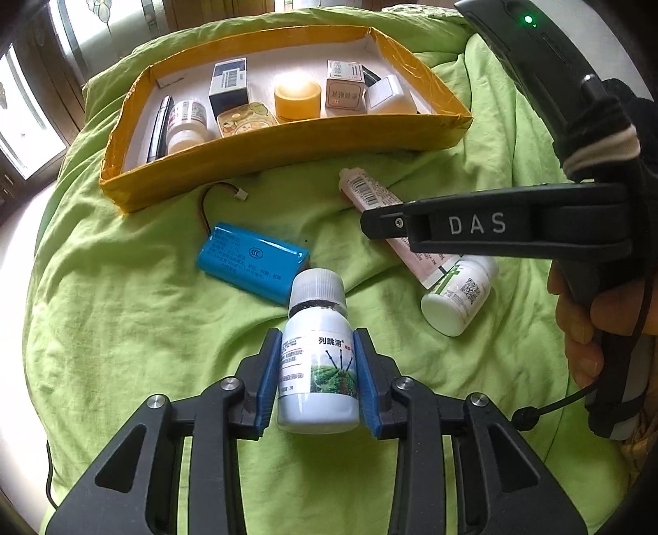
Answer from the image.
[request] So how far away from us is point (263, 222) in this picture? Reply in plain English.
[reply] 16.6 cm or so.
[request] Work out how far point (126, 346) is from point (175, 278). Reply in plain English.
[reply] 5.8 cm or so.
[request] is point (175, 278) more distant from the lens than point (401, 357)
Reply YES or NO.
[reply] YES
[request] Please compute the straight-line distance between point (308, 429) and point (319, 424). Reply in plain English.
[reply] ~0.8 cm
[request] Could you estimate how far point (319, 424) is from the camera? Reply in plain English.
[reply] It's about 7.8 cm away.
